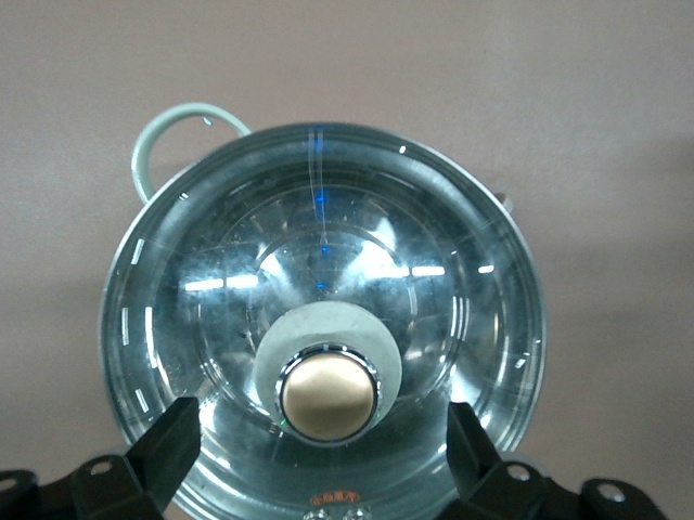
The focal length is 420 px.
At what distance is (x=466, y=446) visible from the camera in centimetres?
12.5

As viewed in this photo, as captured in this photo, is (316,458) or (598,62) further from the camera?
(598,62)

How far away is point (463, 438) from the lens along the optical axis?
127 millimetres

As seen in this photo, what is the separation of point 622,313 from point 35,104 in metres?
0.529

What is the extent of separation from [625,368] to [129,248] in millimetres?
415

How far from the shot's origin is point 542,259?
36.7cm

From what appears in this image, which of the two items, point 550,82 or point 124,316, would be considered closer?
point 124,316

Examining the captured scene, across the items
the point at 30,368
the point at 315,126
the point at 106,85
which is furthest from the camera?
the point at 30,368

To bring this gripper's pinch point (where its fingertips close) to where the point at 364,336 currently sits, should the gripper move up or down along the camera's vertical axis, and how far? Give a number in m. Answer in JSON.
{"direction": "up", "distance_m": 0.030}

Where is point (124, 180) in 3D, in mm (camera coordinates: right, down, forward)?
(-186, -69, 343)

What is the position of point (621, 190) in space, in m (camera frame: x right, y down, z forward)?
(0.238, -0.065, 0.365)

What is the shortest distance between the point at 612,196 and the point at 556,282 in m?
0.088

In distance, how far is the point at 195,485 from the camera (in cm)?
21.6

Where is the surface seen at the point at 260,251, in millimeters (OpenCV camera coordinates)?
(-51, -7, 240)

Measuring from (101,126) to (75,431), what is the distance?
262mm

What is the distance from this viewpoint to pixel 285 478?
0.225 meters

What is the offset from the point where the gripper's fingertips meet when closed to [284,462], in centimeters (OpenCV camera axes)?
(-2.6, 4.6, 6.4)

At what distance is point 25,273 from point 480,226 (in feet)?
1.192

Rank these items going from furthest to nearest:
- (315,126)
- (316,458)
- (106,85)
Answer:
(106,85) → (316,458) → (315,126)

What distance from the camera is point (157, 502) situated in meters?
0.120

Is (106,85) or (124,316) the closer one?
(124,316)

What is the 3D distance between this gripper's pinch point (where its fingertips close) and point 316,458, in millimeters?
80

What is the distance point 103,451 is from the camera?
36.4 centimetres

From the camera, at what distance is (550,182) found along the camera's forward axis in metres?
0.361

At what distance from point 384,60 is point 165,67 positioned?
177 millimetres

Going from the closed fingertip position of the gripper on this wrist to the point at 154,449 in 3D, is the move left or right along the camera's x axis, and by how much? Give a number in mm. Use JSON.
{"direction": "left", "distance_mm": 44}

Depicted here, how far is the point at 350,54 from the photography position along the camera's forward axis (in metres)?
0.341
